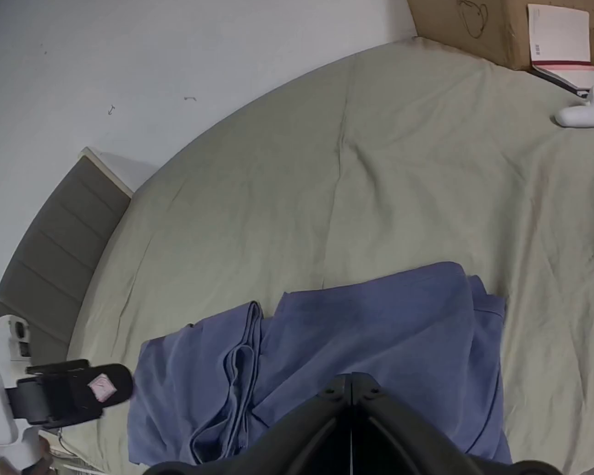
[request] The surface at x=328, y=403 or the surface at x=283, y=322, which one's closer?
[reply] the surface at x=328, y=403
[request] How far into the scene is the surface at x=440, y=266, counting from the camera?
[reply] around 18.3 cm
[request] Compare the depth of the surface at x=283, y=50 and the surface at x=306, y=350; which is closer to the camera?
[reply] the surface at x=306, y=350
[request] Depth comparison between the surface at x=445, y=216 and the surface at x=128, y=244: which is farther?
[reply] the surface at x=128, y=244
[request] how far is it the surface at x=283, y=322 to the surface at x=440, y=266
[reply] around 14.6 cm
[request] Not the pixel distance, the real one: how far is the surface at x=328, y=403 from the surface at x=128, y=244?
[reply] around 82.5 cm
